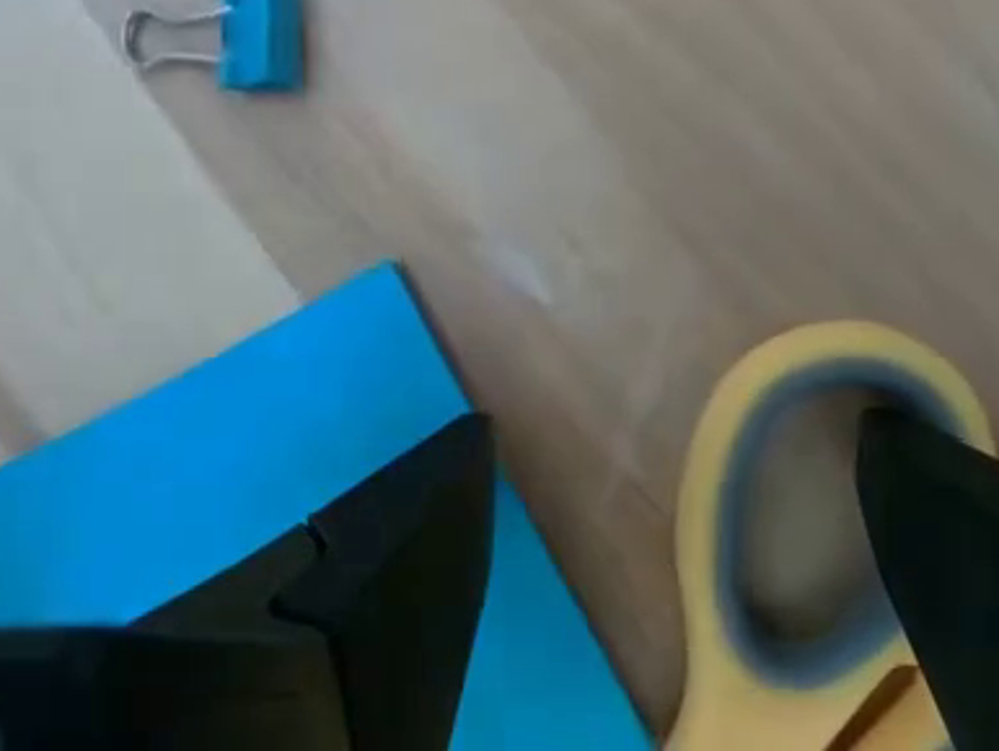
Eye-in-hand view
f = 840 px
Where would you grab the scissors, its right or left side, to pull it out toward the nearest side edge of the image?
Right
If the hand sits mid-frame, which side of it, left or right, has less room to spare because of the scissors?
Right
